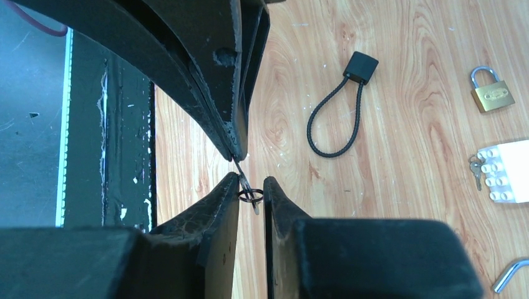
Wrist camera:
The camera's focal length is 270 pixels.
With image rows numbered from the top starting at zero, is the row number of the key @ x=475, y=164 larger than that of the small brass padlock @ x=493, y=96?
yes
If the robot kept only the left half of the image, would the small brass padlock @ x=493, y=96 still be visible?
no
